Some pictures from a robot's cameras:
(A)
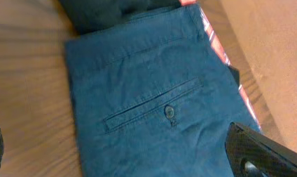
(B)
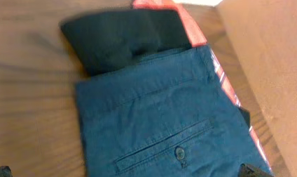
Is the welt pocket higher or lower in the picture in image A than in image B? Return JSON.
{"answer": "higher"}
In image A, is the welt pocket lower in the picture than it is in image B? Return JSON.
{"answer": "no"}
